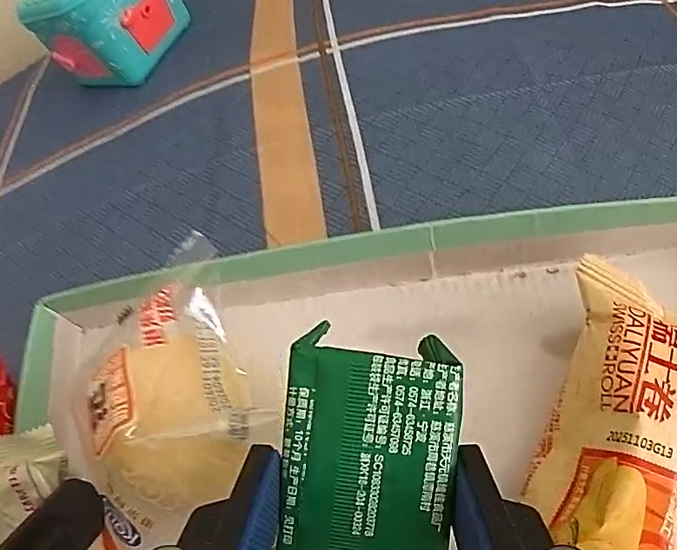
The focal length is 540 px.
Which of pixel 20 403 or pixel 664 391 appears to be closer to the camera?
pixel 664 391

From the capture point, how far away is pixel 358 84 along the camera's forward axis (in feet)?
0.809

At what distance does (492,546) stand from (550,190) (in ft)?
0.517

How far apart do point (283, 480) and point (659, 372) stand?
100 mm

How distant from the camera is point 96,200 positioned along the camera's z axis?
265 mm

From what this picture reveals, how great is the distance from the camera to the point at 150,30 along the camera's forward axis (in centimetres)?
29.8

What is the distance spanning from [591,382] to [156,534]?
0.440ft

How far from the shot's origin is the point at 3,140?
334mm

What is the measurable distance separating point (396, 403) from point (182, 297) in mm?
88

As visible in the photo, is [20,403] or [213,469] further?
[20,403]

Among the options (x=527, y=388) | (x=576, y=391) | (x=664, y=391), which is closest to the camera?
(x=664, y=391)

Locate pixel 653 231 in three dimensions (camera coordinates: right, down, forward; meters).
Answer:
(0.112, -0.017, 0.167)

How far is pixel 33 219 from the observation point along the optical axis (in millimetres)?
276

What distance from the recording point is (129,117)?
0.292 metres

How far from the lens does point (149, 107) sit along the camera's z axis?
29.0 cm

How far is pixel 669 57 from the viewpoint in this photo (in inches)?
8.49

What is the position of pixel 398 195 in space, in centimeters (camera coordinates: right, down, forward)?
(2.4, -3.3, 21.6)

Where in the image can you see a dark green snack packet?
(371, 480)

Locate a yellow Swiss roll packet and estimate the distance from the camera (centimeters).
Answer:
[636, 428], 11.6 centimeters
